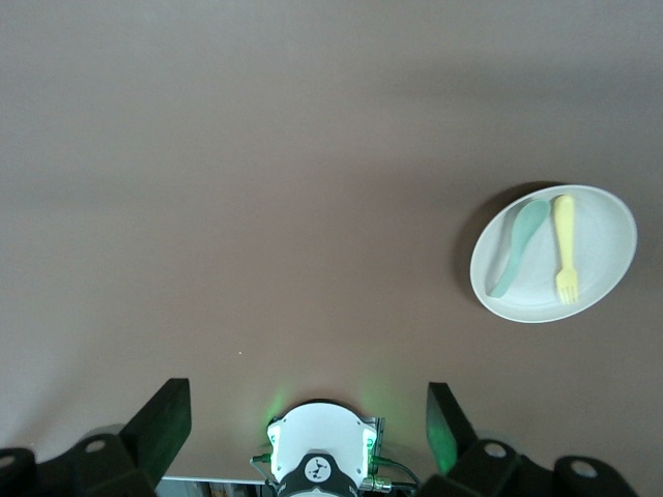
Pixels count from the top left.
- the grey-green spoon position wrt fingertips: Right 9.8 inches, up 3.1 inches and forward 12.8 inches
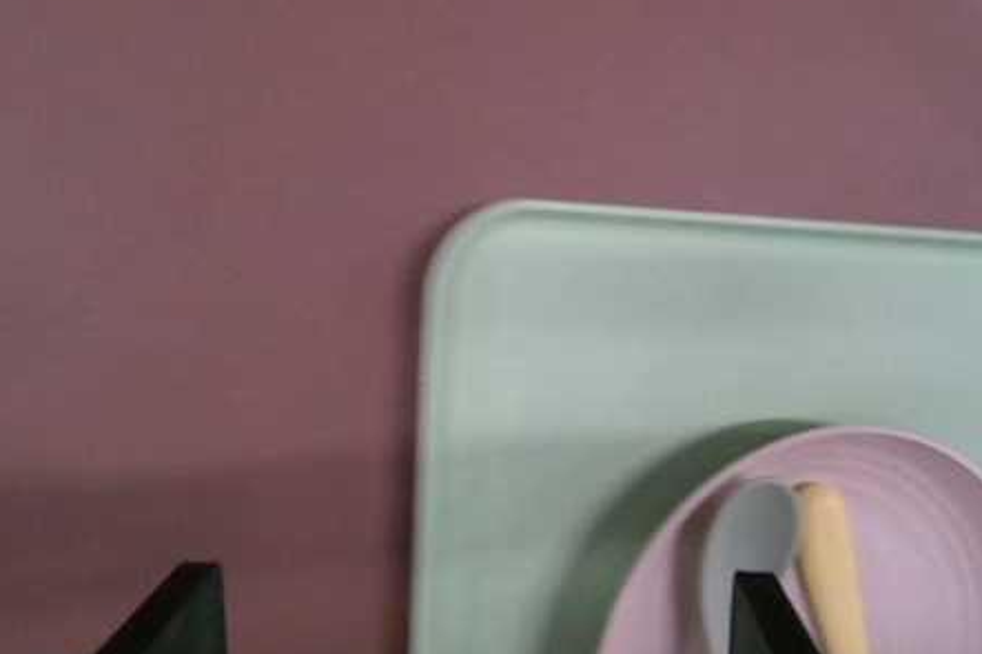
- the tray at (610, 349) position wrt fingertips: Right 1.5 inches, up 1.1 inches and forward 5.9 inches
